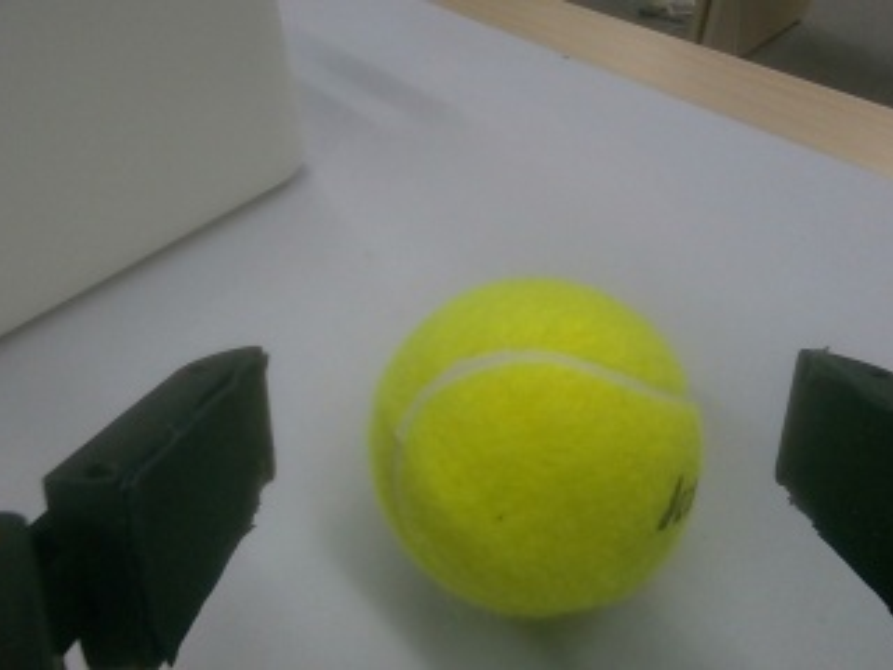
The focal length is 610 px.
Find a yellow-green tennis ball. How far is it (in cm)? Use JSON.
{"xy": [534, 462], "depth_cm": 9.8}
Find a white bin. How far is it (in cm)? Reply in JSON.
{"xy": [59, 154], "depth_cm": 17.2}
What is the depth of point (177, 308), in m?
0.200
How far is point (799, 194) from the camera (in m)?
0.229
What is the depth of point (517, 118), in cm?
26.9
